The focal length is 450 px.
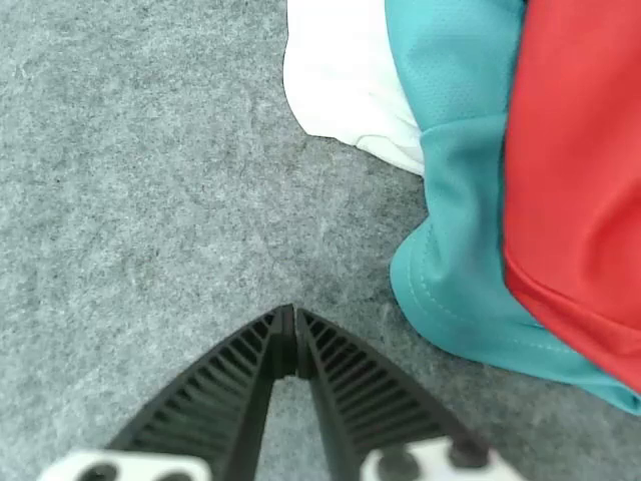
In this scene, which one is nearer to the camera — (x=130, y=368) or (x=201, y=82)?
(x=130, y=368)

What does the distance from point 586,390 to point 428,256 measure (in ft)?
0.208

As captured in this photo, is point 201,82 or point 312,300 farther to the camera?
point 201,82

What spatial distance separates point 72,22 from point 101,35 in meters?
0.017

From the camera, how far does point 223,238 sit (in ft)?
0.533

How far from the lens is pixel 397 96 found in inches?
5.86

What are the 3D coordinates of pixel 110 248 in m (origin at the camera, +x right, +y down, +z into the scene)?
(-0.075, 0.002, 0.164)

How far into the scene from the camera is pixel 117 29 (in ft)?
0.639

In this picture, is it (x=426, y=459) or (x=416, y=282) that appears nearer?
(x=426, y=459)

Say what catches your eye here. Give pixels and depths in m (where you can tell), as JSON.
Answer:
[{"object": "teal shirt", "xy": [450, 250], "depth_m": 0.129}, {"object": "white shirt", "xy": [341, 81]}]

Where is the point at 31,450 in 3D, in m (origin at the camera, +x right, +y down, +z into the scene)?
(-0.093, 0.067, 0.146)

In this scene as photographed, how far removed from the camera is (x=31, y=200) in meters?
0.173

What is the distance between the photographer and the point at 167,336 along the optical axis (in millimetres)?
153

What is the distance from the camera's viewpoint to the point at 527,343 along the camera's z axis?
0.135 m

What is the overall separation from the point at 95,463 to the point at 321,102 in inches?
5.09

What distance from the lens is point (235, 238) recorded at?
6.39 inches

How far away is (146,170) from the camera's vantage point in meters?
0.173

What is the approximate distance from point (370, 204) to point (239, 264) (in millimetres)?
51
